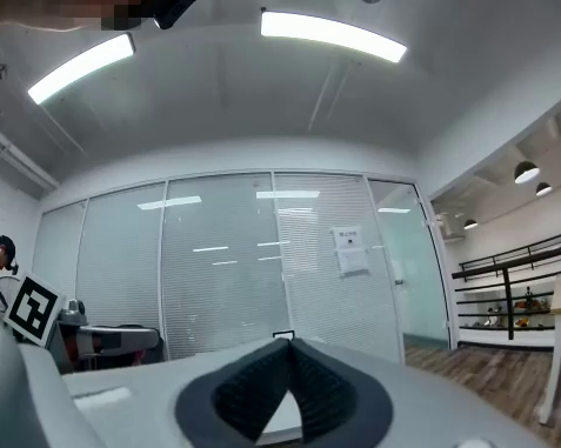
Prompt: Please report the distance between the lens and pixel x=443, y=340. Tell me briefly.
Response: From the viewpoint of this photo, pixel x=443, y=340 is 1.46 metres away.

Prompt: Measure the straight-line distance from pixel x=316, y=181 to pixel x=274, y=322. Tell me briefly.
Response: The vector from pixel x=316, y=181 to pixel x=274, y=322 has a length of 1.48 metres.

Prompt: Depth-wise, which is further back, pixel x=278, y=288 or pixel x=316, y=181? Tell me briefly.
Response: Of pixel x=278, y=288 and pixel x=316, y=181, the more remote from the camera is pixel x=316, y=181.

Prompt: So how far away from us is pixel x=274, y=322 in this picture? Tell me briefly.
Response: From the lens, pixel x=274, y=322 is about 1.33 metres away.

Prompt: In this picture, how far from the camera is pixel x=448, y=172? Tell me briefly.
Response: Seen from the camera, pixel x=448, y=172 lies at a depth of 1.77 metres.

